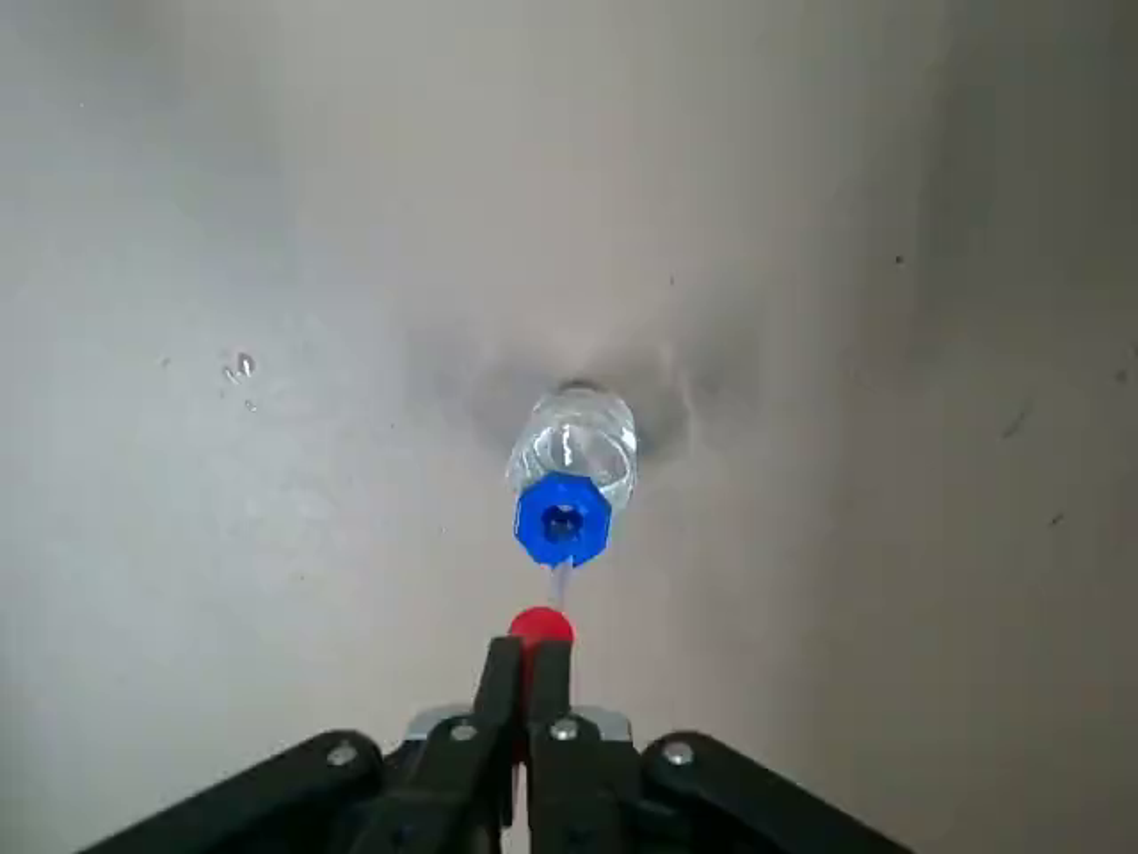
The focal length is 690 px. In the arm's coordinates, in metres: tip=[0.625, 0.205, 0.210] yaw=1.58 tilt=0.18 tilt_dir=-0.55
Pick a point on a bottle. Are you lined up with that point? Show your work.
Bottle: pixel (571, 472)
Going straight down, the gripper lands at: (574, 511)
Error right in the image ≈ -0.002 m
Error up in the image ≈ 0.010 m
Image right, in the arm's axes = (cos(yaw), sin(yaw)) = (cos(1.58), sin(1.58)) = (-0.009, 1.000)
Image up, in the arm's axes = (-sin(yaw), cos(yaw)) = (-1.000, -0.009)
Move = error right × image right + error up × image up = -0.002 × (-0.009, 1.000) + 0.010 × (-1.000, -0.009) = (-0.010, -0.002) m
Goal = tip + move = (0.625, 0.205) + (-0.010, -0.002) = (0.615, 0.203) m
Distance to move = √((-0.010)² + (-0.002)²) = 0.010 m
Lined up (within 0.02 m)? 0.010 < 0.02, so yes
